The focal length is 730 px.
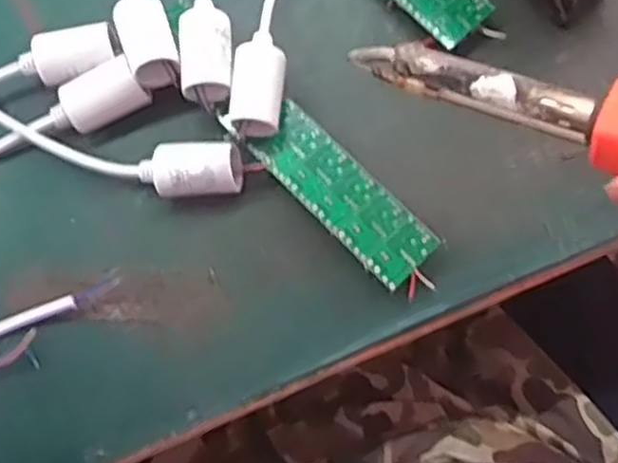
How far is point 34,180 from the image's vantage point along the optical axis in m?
0.413

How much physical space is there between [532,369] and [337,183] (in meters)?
0.235

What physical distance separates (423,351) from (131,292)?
0.870ft

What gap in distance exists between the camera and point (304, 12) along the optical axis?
42.4cm

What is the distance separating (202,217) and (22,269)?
4.02 inches

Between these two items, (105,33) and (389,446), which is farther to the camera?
(389,446)

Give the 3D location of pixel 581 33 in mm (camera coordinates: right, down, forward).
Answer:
(158, -115, 414)

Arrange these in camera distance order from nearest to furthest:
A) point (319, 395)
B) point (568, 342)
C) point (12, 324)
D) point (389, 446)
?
point (12, 324) < point (389, 446) < point (319, 395) < point (568, 342)

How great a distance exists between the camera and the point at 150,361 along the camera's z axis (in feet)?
1.309

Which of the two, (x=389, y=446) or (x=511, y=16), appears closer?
(x=511, y=16)

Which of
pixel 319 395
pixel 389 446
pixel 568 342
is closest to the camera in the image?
pixel 389 446

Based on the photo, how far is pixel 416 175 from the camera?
41.0cm

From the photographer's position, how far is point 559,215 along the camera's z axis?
15.63 inches

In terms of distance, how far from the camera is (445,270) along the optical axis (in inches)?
15.73

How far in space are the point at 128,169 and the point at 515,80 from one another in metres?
0.223

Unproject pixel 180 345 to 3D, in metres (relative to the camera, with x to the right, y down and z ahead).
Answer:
(-0.068, 0.060, 0.400)

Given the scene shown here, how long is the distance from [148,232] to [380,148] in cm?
13.7

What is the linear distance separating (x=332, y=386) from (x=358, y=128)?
211 millimetres

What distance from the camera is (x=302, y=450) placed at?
49.8 centimetres

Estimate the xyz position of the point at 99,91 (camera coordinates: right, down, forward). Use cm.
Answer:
(-11.5, -7.7, 39.8)

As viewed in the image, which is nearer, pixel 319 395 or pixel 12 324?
pixel 12 324

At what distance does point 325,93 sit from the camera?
0.413 metres

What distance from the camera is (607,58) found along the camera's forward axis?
410mm
